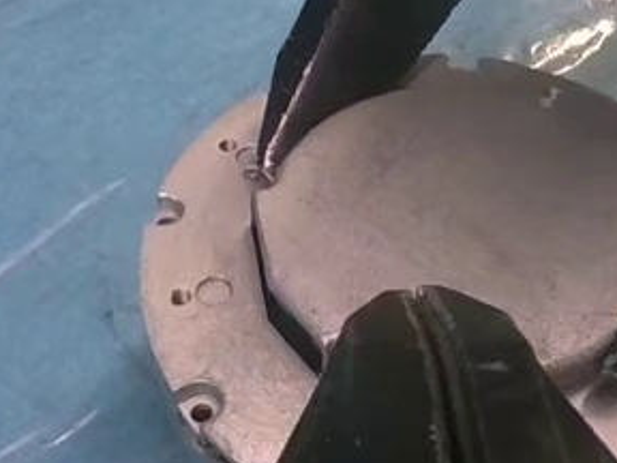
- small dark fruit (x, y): Not visible
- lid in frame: 1
